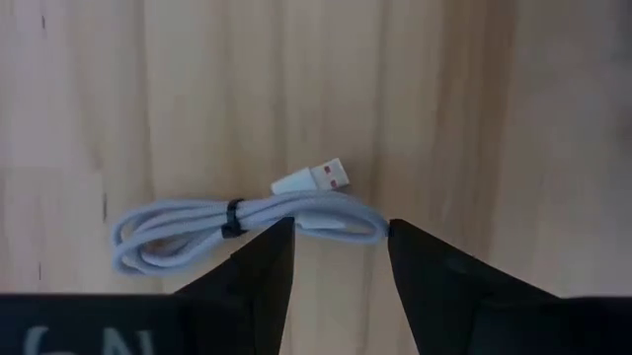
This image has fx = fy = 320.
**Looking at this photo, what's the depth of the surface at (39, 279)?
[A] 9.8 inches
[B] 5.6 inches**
[B] 5.6 inches

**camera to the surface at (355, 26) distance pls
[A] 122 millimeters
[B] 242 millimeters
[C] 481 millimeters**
[A] 122 millimeters

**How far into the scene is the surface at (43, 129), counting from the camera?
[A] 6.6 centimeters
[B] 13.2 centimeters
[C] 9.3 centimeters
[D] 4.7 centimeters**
[B] 13.2 centimeters

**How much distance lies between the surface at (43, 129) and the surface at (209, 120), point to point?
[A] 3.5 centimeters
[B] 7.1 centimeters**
[B] 7.1 centimeters

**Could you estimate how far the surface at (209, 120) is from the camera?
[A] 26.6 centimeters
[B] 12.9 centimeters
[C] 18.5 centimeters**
[B] 12.9 centimeters

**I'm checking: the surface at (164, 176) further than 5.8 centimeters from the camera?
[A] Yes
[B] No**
[A] Yes

